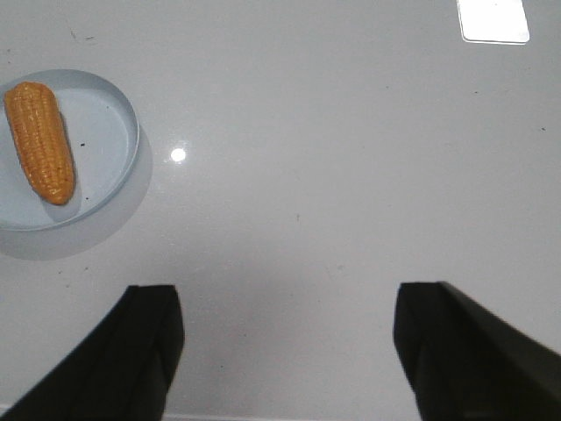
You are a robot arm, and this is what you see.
**distance the corn seen at (39, 141) and the surface at (22, 126)
Use mm. No need to be exact.**
24

**How far does the plate seen at (115, 132) lie from the point of view of this shot (mm)? No need to be exact.**
451

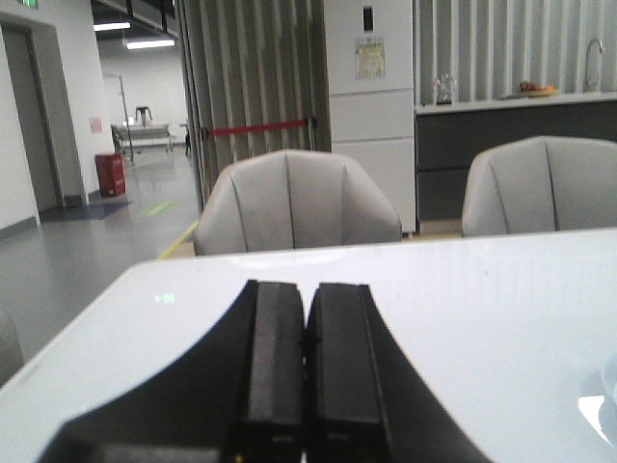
**distance the table seen at (482, 309) and the surface at (500, 357)
Use mm. No need to be exact.**
119

**How far does the table seen at (482, 309) lie from the point of view of this shot (mm)? No need to be exact.**
627

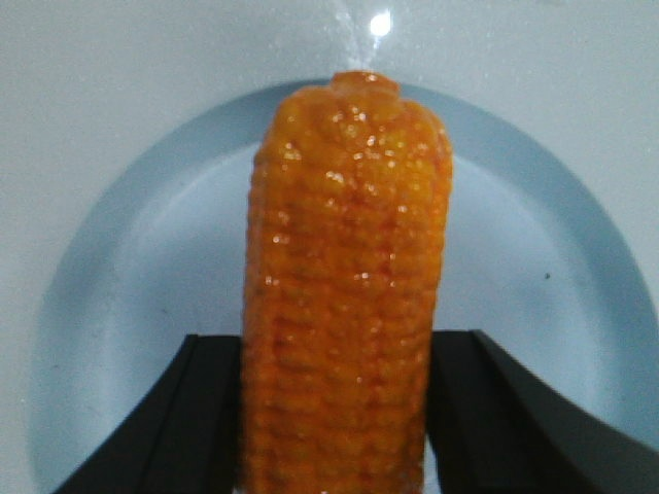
**distance the plate seen at (135, 268) and the corn seen at (345, 268)
Use mm. No need to be exact.**
102

**How far does the corn seen at (345, 268) lie from the point of view of this shot (mm)? No need to be exact.**
93

